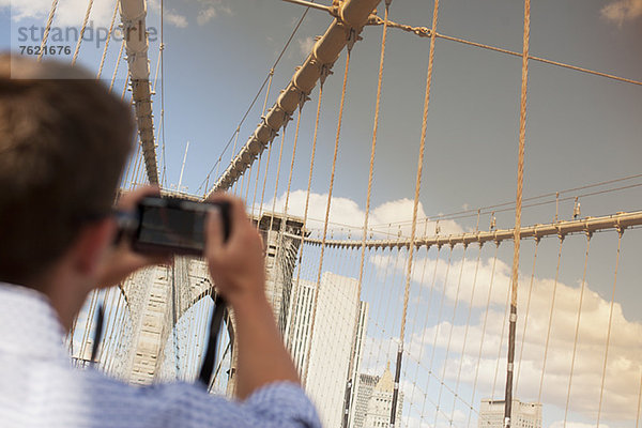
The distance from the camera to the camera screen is 935 mm.
